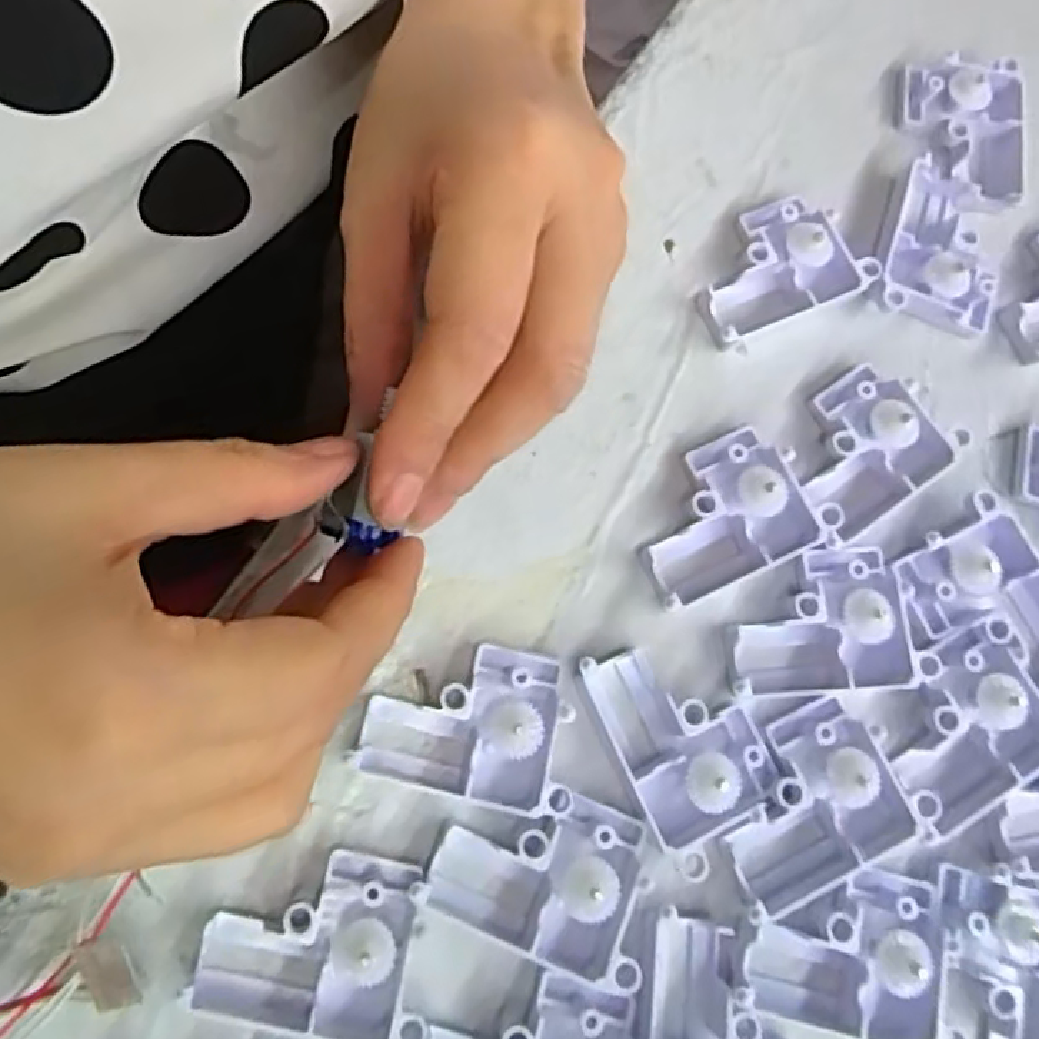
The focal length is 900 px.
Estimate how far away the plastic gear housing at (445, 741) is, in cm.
21.9
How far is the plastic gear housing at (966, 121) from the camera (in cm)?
28.1
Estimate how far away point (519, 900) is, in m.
0.204
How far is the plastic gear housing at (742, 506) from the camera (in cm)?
23.8
